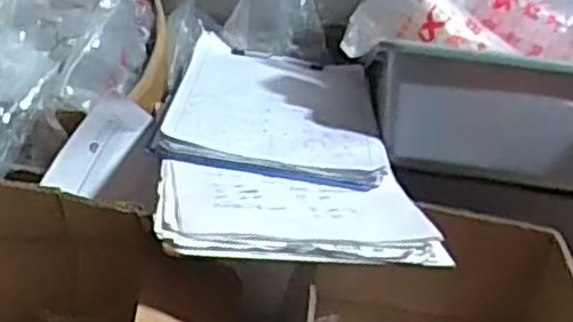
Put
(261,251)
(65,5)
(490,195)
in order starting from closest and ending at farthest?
1. (261,251)
2. (490,195)
3. (65,5)

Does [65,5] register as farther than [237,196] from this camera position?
Yes

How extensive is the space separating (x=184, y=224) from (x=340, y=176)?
17.6 cm

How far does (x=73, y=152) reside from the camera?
2.419ft

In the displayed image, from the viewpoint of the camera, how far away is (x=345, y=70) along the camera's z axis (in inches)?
36.39

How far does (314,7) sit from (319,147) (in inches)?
11.66

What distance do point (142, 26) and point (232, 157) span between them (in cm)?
25.3

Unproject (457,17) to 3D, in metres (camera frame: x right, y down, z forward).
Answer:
(0.166, -0.140, 0.758)

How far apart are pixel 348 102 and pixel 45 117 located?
0.34m

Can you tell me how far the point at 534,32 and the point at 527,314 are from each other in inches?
11.20

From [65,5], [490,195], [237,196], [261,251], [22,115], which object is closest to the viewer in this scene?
[261,251]

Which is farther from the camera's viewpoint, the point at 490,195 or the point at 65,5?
the point at 65,5

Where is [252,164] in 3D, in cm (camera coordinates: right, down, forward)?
(-3.1, 0.4, 69.7)

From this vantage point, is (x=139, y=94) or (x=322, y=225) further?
(x=139, y=94)

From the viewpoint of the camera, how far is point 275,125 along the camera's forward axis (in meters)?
0.77

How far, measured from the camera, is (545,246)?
719mm

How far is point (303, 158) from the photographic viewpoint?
694mm

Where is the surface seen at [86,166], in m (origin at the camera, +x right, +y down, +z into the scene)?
(-0.202, 0.005, 0.745)

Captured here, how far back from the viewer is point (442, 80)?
796 mm

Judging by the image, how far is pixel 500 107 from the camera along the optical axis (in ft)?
2.55

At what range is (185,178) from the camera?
647 millimetres

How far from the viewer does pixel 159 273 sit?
0.66 m

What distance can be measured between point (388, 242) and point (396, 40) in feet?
0.78
